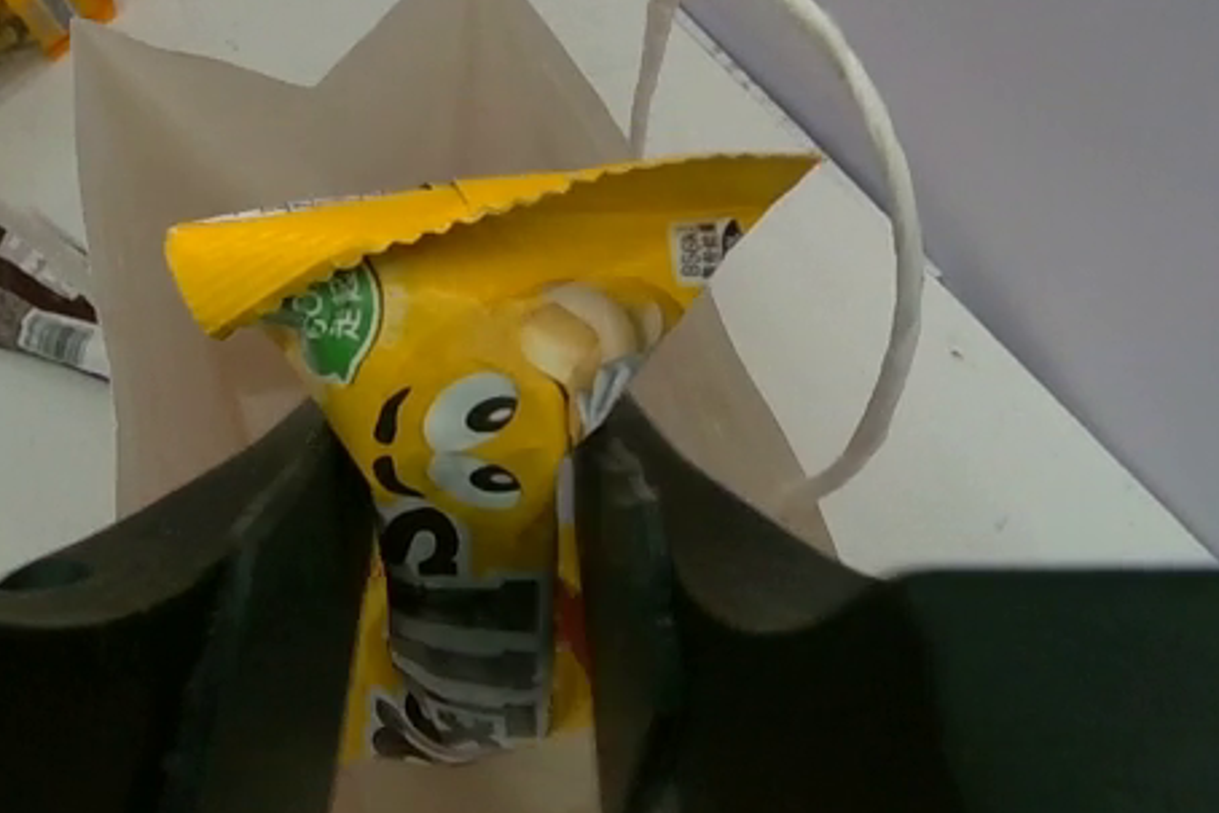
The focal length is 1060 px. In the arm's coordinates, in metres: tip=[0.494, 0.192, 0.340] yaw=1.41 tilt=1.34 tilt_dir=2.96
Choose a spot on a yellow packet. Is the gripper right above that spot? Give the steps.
Yellow packet: at (463, 323)
Where the gripper would land: (477, 387)
Offset right in the image ≈ -0.005 m
Offset up in the image ≈ -0.009 m (measured in the arm's xy plane; from this camera angle, the point appears above the landing spot)
Image right, in the arm's axes = (cos(yaw), sin(yaw)) = (cos(1.41), sin(1.41)) = (0.160, 0.987)
Image up, in the arm's axes = (-sin(yaw), cos(yaw)) = (-0.987, 0.160)
Move = offset right · image right + offset up · image up = -0.005 · (0.160, 0.987) + (-0.009) · (-0.987, 0.160) = (0.008, -0.006) m
New position = tip + move = (0.494, 0.192) + (0.008, -0.006) = (0.502, 0.186) m
Distance to move = √(0.008² + (-0.006)²) = 0.010 m
Lined up (within 0.02 m)? 0.010 < 0.02, so yes
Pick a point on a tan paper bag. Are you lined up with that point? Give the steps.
Tan paper bag: at (457, 87)
Where the gripper would land: (477, 387)
Offset right in the image ≈ -0.004 m
Offset up in the image ≈ 0.100 m
Image right, in the arm's axes = (cos(yaw), sin(yaw)) = (cos(1.41), sin(1.41)) = (0.160, 0.987)
Image up, in the arm's axes = (-sin(yaw), cos(yaw)) = (-0.987, 0.160)
Move = offset right · image right + offset up · image up = -0.004 · (0.160, 0.987) + 0.100 · (-0.987, 0.160) = (-0.099, 0.012) m
New position = tip + move = (0.494, 0.192) + (-0.099, 0.012) = (0.395, 0.204) m
Distance to move = √((-0.099)² + 0.012²) = 0.100 m
Lined up (within 0.02 m)? 0.100 ≥ 0.02, so no
